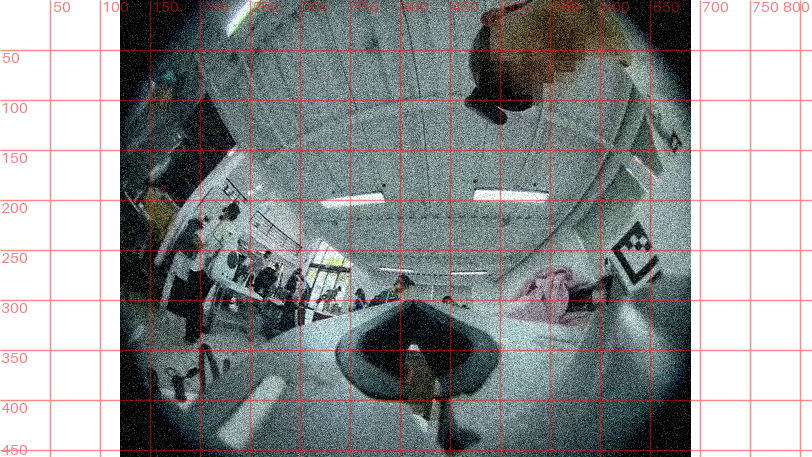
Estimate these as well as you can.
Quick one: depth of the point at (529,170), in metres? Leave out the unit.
1.47

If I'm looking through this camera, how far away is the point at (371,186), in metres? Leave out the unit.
2.11

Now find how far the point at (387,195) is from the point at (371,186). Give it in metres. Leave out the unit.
0.31

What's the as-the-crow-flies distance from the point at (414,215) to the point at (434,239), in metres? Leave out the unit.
0.94

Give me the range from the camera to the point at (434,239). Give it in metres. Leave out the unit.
3.23

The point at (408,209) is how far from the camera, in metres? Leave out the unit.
2.48

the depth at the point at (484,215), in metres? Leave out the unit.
2.39

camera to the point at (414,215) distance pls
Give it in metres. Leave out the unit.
2.61

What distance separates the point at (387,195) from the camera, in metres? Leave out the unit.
2.26

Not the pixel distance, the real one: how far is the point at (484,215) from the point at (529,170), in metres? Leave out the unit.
1.13

